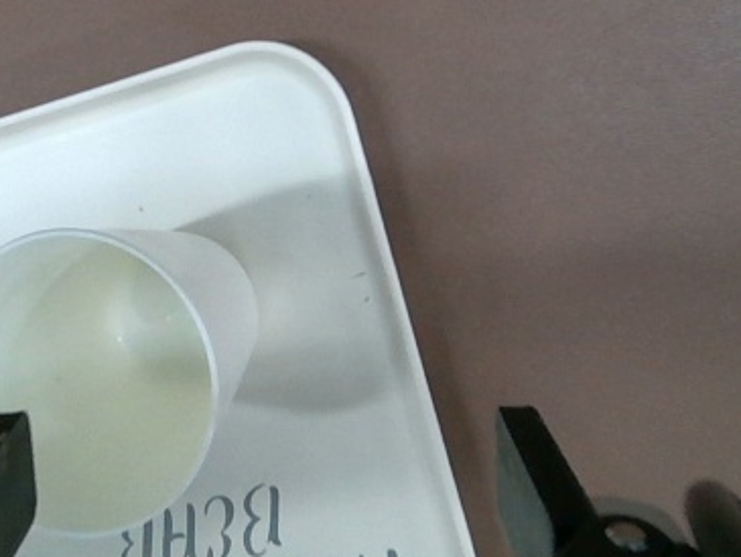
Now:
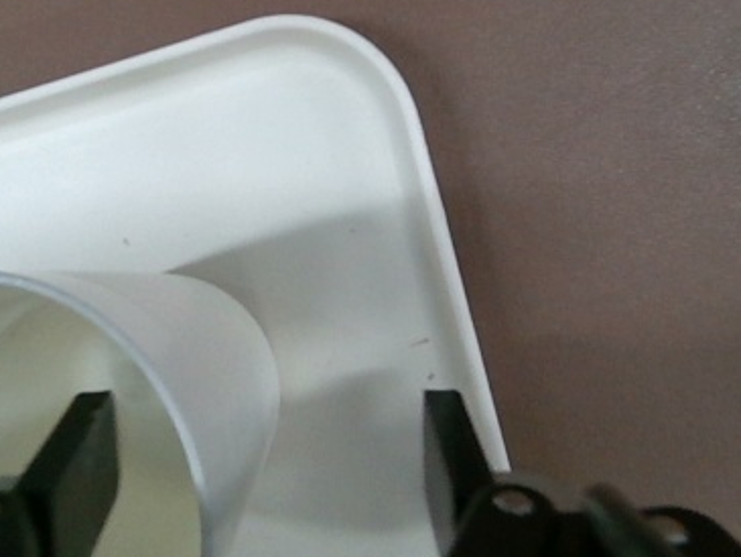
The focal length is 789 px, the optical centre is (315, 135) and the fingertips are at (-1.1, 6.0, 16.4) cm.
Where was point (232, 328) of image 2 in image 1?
[223, 267]
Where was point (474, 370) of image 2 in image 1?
[395, 296]
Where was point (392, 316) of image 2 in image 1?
[338, 257]
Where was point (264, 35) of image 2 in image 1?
[236, 56]
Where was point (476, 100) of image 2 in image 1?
[396, 99]
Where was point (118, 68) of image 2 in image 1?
[128, 82]
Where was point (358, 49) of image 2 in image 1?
[307, 65]
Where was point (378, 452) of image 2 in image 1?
[331, 353]
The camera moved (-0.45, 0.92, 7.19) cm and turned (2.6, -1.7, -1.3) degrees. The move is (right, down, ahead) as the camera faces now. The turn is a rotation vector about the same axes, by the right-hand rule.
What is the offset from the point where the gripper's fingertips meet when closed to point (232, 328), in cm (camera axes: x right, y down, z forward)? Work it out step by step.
Match in image 1: (223, 267)
Lens distortion: small
Corrected for the turn = (223, 267) rotated by (-2.6, 1.7, 1.3) degrees = (243, 302)
Shift in y = 302 - 328 = -26 px
Pixels from centre = 302 - 135 = 167 px
Depth = (focal length * move down - pixels from centre * move ahead) / shift = (789 * 0.92 - 167 * 7.19) / (-26) = (725.88 - 1200.73) / (-26) = -474.85 / (-26) = 18.3 cm
Right of the camera = (x - centre x) * depth / focal length = (232 - 315) * 18.3 / 789 = -1.9 cm
Down from the camera = (y - centre y) * depth / focal length = (328 - 135) * 18.3 / 789 = 4.5 cm
Offset = (right, down, depth) - fingertips = (-1.9, 4.5, 18.3) - (-1.1, 6.0, 16.4) = (-0.8, -1.5, 1.9) cm
Between the fingers? no
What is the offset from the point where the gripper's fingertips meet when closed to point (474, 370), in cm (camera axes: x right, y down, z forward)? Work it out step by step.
Match in image 1: (395, 296)
Lens distortion: small
Corrected for the turn = (395, 296) rotated by (-2.6, 1.7, 1.3) degrees = (416, 336)
Shift in x = 416 - 474 = -58 px
Pixels from centre = 416 - 315 = 101 px
Depth = (focal length * move right - pixels from centre * move ahead) / shift = (789 * (-0.45) - 101 * 7.19) / (-58) = (-355.05 - 726.19) / (-58) = -1081.24 / (-58) = 18.6 cm
Right of the camera = (x - centre x) * depth / focal length = (474 - 315) * 18.6 / 789 = 3.7 cm
Down from the camera = (y - centre y) * depth / focal length = (370 - 135) * 18.6 / 789 = 5.5 cm
Offset = (right, down, depth) - fingertips = (3.7, 5.5, 18.6) - (-1.1, 6.0, 16.4) = (4.8, -0.5, 2.2) cm
Between the fingers? no
